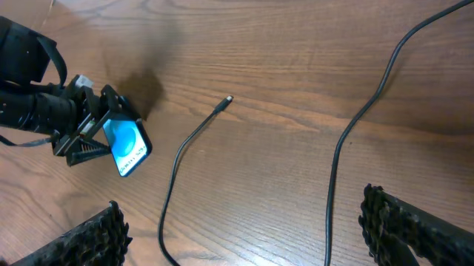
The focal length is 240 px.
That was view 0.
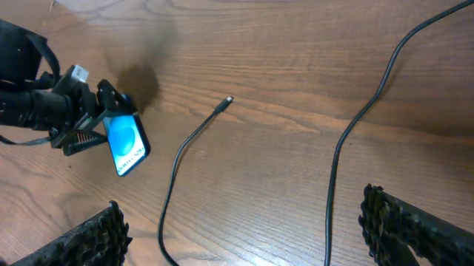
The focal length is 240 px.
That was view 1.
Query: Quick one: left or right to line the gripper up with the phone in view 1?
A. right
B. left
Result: B.
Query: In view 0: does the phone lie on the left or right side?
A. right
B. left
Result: B.
